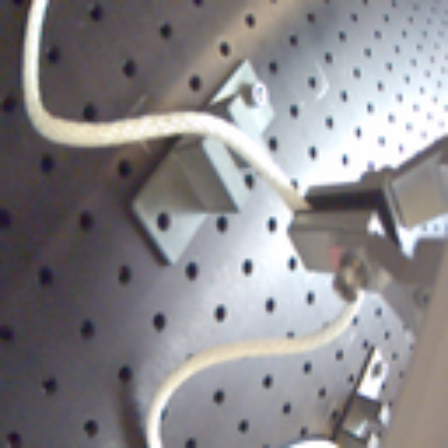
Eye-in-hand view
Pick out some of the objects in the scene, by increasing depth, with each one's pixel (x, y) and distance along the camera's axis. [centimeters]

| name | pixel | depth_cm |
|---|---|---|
| gray metal bracket | [201, 176] | 16.2 |
| gray metal bracket | [365, 414] | 26.1 |

